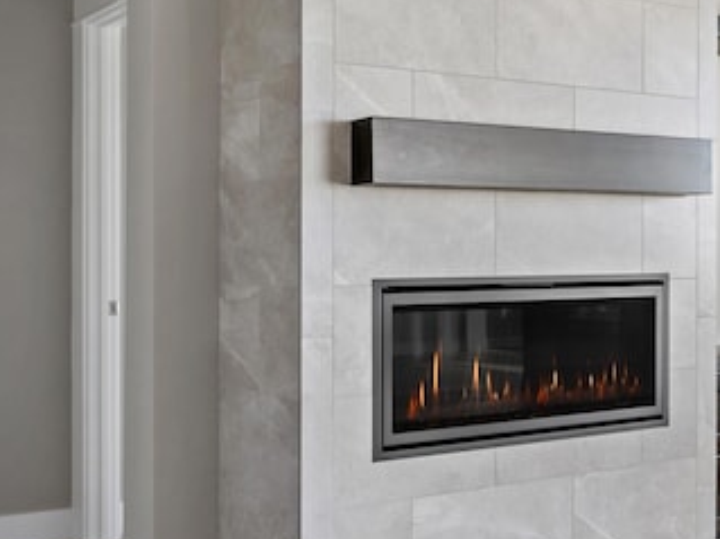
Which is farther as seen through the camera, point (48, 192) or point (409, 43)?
point (48, 192)

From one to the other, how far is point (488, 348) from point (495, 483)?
37 centimetres

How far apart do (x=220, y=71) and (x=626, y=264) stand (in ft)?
4.33

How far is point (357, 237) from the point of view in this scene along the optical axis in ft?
10.1

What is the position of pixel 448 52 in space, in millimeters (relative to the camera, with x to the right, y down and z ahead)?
(235, -578, 3206)

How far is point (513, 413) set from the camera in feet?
11.1

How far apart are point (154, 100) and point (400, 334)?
0.94 metres

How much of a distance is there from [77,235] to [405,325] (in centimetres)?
180

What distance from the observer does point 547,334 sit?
345 centimetres

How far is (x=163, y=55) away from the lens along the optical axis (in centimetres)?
333

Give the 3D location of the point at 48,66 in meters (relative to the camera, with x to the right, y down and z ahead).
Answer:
(-1.15, -0.75, 4.49)

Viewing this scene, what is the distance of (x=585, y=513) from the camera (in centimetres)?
349

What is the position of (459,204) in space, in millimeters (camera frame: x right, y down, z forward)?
(267, -176, 3227)

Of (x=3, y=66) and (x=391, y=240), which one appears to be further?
(x=3, y=66)

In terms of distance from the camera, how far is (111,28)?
4.43 m

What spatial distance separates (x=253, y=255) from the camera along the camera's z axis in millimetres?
3207

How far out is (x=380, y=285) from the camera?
3.10m

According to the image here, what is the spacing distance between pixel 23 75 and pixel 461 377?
2.15 meters

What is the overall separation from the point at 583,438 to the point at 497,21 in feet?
3.99

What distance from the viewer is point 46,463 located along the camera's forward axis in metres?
4.49

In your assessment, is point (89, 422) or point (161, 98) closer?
point (161, 98)
